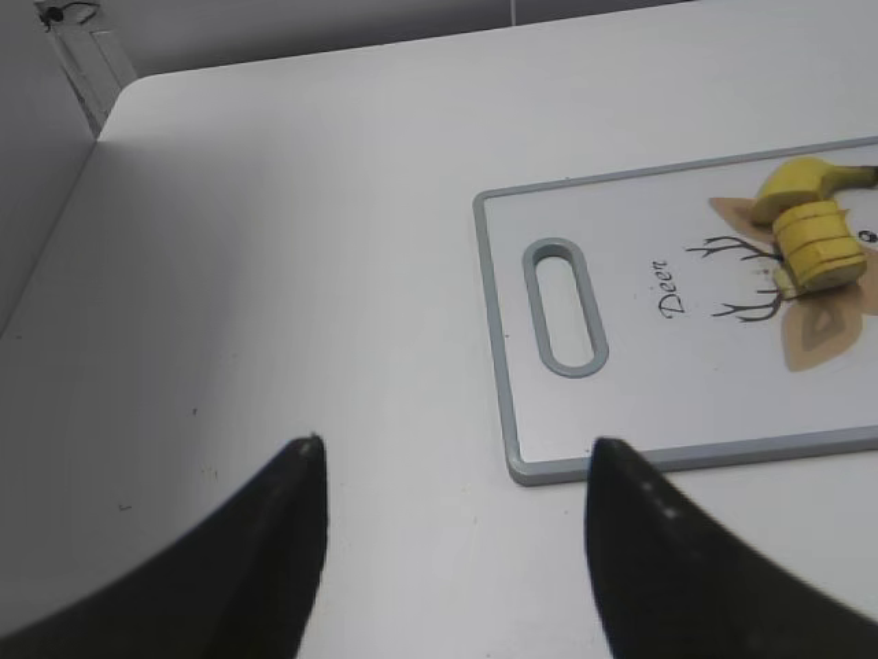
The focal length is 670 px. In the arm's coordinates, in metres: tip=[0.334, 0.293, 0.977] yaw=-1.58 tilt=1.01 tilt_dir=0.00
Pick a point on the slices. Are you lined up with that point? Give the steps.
Slices: at (821, 245)
Spot straight below the gripper: below the picture
Error right in the picture ≈ 0.207 m
Error up in the picture ≈ 0.217 m
Picture right, in the arm's axes = (cos(yaw), sin(yaw)) = (cos(-1.58), sin(-1.58)) = (-0.009, -1.000)
Picture up, in the arm's axes = (-sin(yaw), cos(yaw)) = (1.000, -0.009)
Move = error right × picture right + error up × picture up = 0.207 × (-0.009, -1.000) + 0.217 × (1.000, -0.009) = (0.215, -0.209) m
Goal = tip + move = (0.334, 0.293) + (0.215, -0.209) = (0.549, 0.084) m
Length of the move = √(0.215² + (-0.209)²) = 0.300 m
Lined up (within 0.02 m)? 0.300 ≥ 0.02, so no
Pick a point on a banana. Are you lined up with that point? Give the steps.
Banana: at (804, 179)
Spot straight below the gripper: below the picture
Error right in the picture ≈ 0.215 m
Error up in the picture ≈ 0.273 m
Picture right, in the arm's axes = (cos(yaw), sin(yaw)) = (cos(-1.58), sin(-1.58)) = (-0.009, -1.000)
Picture up, in the arm's axes = (-sin(yaw), cos(yaw)) = (1.000, -0.009)
Move = error right × picture right + error up × picture up = 0.215 × (-0.009, -1.000) + 0.273 × (1.000, -0.009) = (0.271, -0.217) m
Goal = tip + move = (0.334, 0.293) + (0.271, -0.217) = (0.605, 0.076) m
Length of the move = √(0.271² + (-0.217)²) = 0.347 m
Lined up (within 0.02 m)? 0.347 ≥ 0.02, so no
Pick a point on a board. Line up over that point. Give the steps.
Board: at (618, 398)
Spot straight below the gripper: below the picture
Error right in the picture ≈ 0.089 m
Error up in the picture ≈ 0.140 m
Picture right, in the arm's axes = (cos(yaw), sin(yaw)) = (cos(-1.58), sin(-1.58)) = (-0.009, -1.000)
Picture up, in the arm's axes = (-sin(yaw), cos(yaw)) = (1.000, -0.009)
Move = error right × picture right + error up × picture up = 0.089 × (-0.009, -1.000) + 0.140 × (1.000, -0.009) = (0.139, -0.090) m
Goal = tip + move = (0.334, 0.293) + (0.139, -0.090) = (0.473, 0.203) m
Length of the move = √(0.139² + (-0.090)²) = 0.166 m
Lined up to begin with (within 0.02 m)? 0.166 ≥ 0.02, so no
